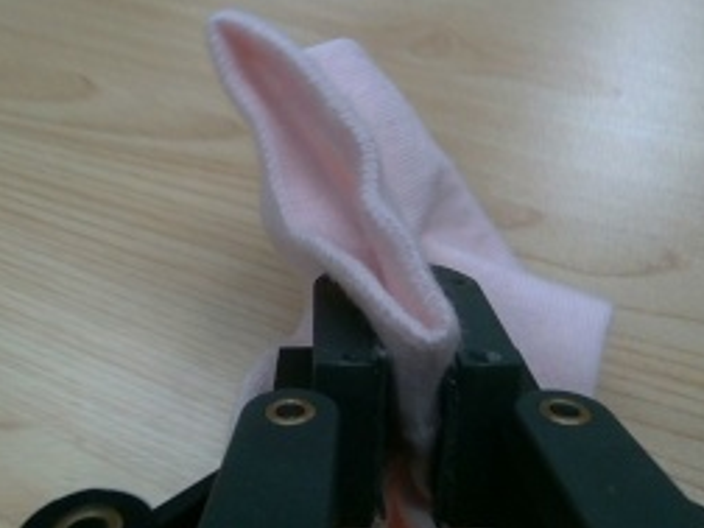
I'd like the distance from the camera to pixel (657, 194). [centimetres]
Around 15.9 cm.

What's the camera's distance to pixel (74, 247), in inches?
Around 5.8 in.

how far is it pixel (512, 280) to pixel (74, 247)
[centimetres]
Around 10.3 cm.

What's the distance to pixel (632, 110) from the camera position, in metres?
Around 0.179 m.

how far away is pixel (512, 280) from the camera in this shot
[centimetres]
Around 12.3 cm.

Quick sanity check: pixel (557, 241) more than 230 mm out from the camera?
Nope.

